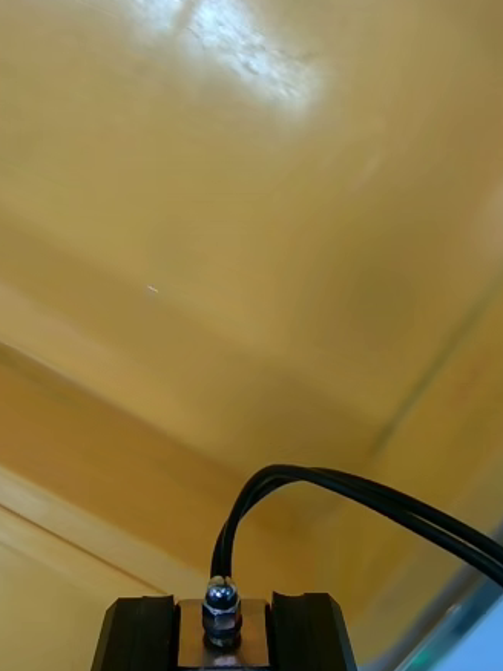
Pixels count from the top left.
I want to know how far the surface at (14, 213) is from the camera.
A. 0.240 meters
B. 0.127 meters
C. 0.067 meters
A
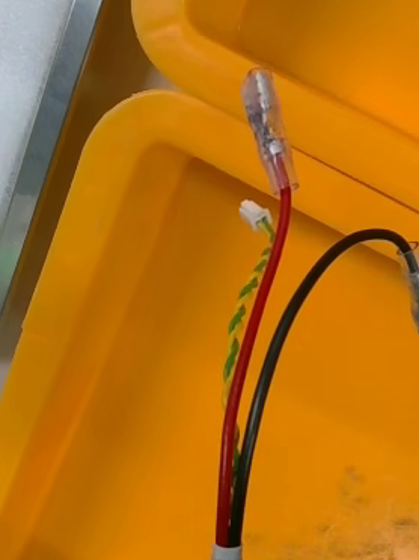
I want to know how far the surface at (149, 332) is from the camera.
A. 0.074 meters
B. 0.141 meters
C. 0.269 meters
C
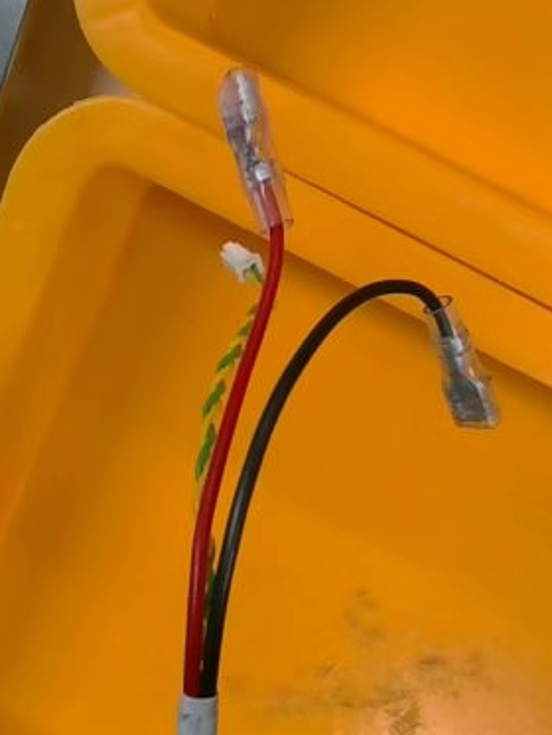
I want to know how far the surface at (81, 712) is from the camera.
A. 0.298 meters
B. 0.615 meters
C. 0.428 meters
A
